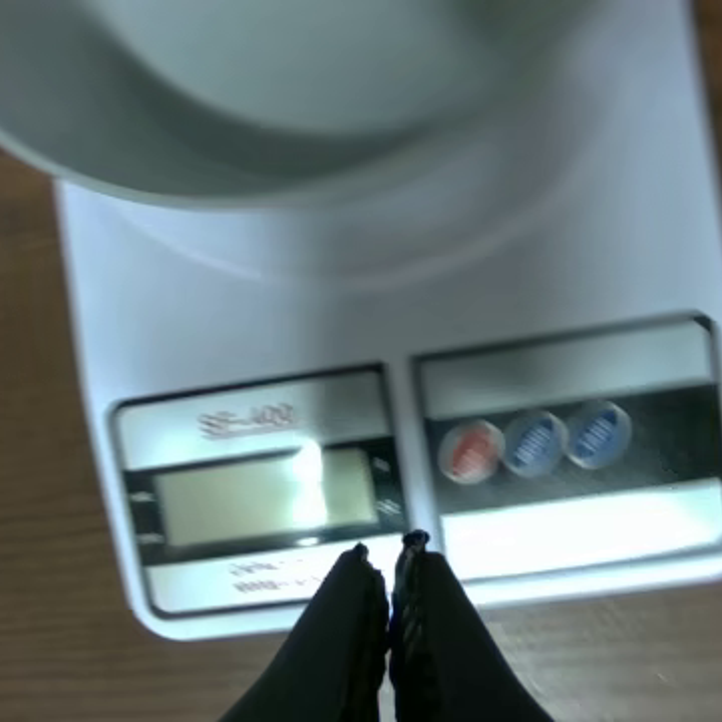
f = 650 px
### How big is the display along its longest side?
5.0 cm

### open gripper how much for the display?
1.8 cm

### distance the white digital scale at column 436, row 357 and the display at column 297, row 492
4.6 cm

